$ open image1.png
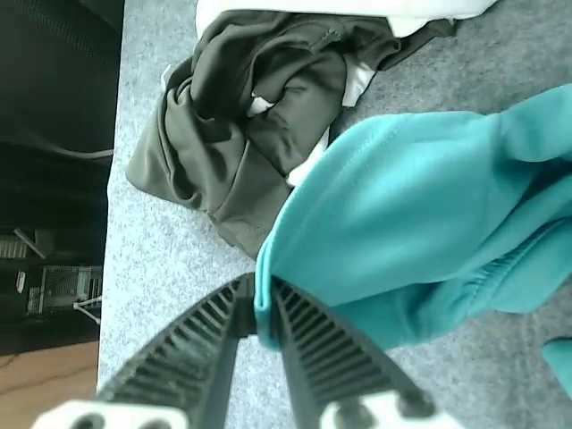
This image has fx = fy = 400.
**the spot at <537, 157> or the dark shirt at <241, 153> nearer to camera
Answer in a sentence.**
The spot at <537, 157> is closest.

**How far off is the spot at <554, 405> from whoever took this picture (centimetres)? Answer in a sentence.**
The spot at <554, 405> sits about 20 centimetres away.

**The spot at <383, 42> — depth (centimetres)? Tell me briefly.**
25 centimetres, roughly.

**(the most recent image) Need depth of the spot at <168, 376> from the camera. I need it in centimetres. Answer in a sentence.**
It's about 9 centimetres away.

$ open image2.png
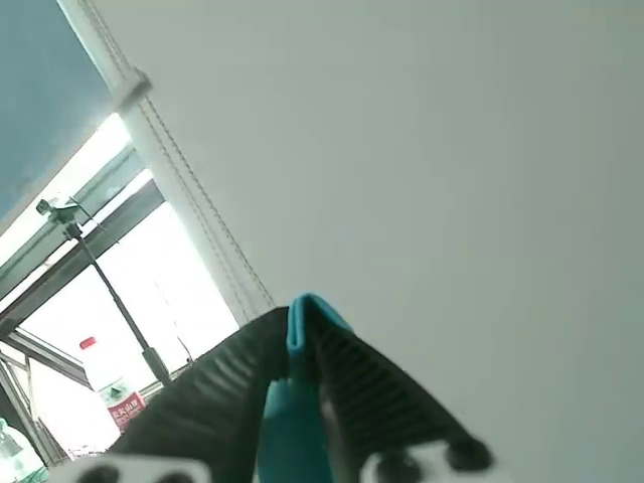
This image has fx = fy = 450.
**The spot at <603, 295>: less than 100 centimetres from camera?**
Yes

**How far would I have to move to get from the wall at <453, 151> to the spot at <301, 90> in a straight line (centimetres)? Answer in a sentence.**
That's roughly 21 centimetres.

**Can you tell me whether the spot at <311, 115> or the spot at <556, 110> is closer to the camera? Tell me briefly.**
Going with the spot at <556, 110>.

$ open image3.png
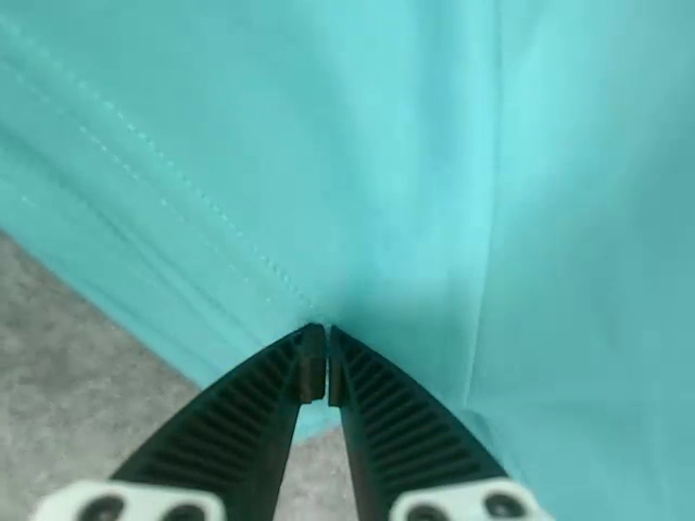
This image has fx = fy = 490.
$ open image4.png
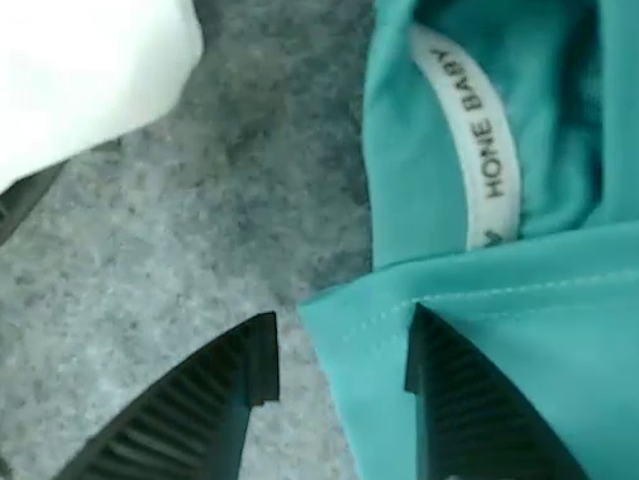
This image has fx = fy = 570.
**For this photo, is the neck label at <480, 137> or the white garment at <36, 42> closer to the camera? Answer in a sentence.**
The nearer one is the white garment.

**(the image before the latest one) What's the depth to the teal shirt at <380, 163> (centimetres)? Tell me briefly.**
Maybe 11 centimetres.

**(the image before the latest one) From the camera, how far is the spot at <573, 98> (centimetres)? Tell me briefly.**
About 11 centimetres from the camera.

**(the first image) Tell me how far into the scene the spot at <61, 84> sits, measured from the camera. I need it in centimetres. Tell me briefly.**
Roughly 62 centimetres.

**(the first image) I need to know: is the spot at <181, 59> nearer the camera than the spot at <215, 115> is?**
No

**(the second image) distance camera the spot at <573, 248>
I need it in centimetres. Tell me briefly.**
Somewhere near 51 centimetres.

